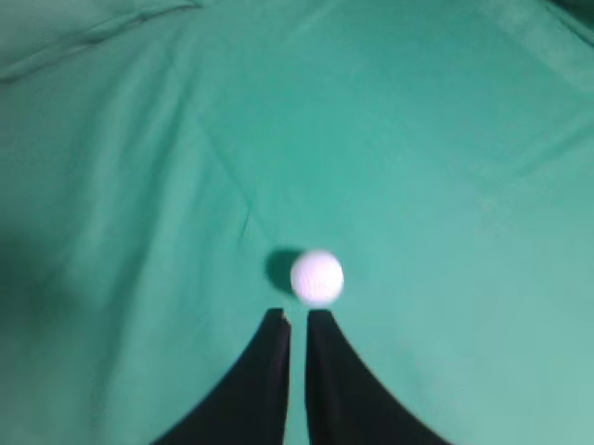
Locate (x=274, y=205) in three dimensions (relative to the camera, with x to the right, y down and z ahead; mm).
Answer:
(-23, 0, 424)

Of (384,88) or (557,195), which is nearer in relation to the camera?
(557,195)

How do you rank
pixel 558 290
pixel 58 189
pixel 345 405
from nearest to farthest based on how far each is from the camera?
pixel 345 405 → pixel 558 290 → pixel 58 189

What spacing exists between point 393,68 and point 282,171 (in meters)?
0.171

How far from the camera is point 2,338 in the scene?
1.185ft

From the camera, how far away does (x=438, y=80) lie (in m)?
0.474

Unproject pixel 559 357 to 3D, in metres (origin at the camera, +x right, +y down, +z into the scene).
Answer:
(0.190, 0.111, 0.336)

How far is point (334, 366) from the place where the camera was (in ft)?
0.281

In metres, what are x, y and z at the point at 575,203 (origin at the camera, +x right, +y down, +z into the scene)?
(0.234, -0.002, 0.388)

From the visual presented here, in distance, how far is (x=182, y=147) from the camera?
1.447 feet

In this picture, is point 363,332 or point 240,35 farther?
point 240,35

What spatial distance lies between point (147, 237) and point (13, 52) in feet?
0.839

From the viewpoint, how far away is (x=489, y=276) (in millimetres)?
371

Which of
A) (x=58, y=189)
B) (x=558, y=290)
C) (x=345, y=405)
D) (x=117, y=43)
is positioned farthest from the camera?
(x=117, y=43)

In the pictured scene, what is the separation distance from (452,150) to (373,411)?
0.393 meters

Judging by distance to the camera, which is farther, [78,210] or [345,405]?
[78,210]

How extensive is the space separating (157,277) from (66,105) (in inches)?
8.82

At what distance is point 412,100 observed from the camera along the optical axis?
0.468 metres

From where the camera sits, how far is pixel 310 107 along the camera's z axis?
475 mm

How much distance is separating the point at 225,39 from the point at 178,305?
30.3 cm

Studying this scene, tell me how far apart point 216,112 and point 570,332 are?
1.209 ft

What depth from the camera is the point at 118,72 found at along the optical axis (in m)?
0.486

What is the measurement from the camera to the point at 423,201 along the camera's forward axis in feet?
1.352
